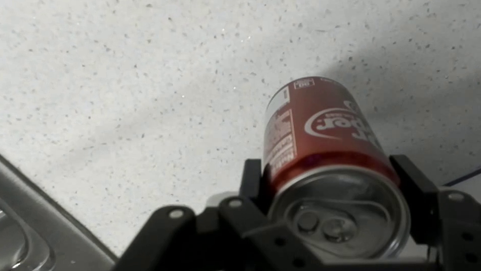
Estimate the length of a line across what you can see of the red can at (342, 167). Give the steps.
Actual size ≈ 4.8 cm
Edges: (265, 176), (389, 162)
Apparent size = √((389 - 265)² + (176 - 162)²) = 125 px
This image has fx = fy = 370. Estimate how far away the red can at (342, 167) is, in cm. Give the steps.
Distance = focal length × actual size / apparent size = 370 × 4.8 / 125 = 14.2 cm
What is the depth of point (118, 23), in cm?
24.5
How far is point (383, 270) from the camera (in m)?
0.091
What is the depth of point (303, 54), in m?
0.258
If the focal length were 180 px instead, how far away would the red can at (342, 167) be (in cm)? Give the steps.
Distance = focal length × actual size / apparent size = 180 × 4.8 / 125 = 6.9 cm
